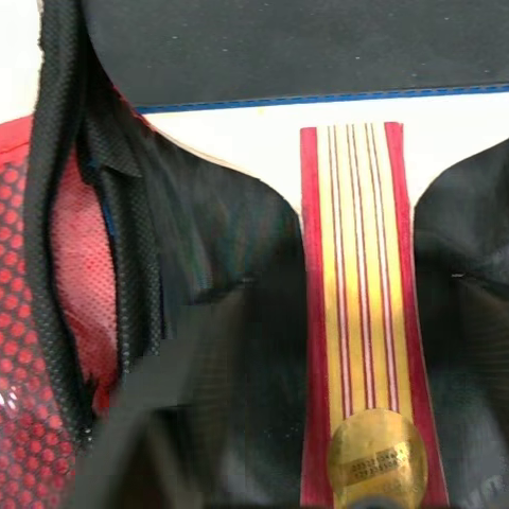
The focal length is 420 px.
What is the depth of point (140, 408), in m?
0.06
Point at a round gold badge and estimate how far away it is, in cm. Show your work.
Position in the image: (378, 466)
Opposite edges: (328, 459), (426, 459)
Span in pixels = 426 - 328 = 98 px
True span ≈ 2.0 cm
Distance = focal length · true span / span in pixels = 420 · 2.0 / 98 = 8.6 cm
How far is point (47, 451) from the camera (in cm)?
10.8
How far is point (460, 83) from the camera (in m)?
0.11
